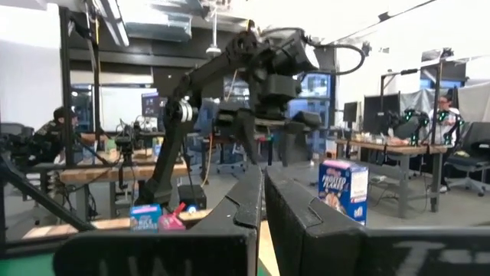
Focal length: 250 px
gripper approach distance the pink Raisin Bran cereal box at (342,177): 26 cm.
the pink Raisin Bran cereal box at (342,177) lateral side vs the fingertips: Right.
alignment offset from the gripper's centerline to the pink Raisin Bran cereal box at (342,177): 15 cm right, then 15 cm down.
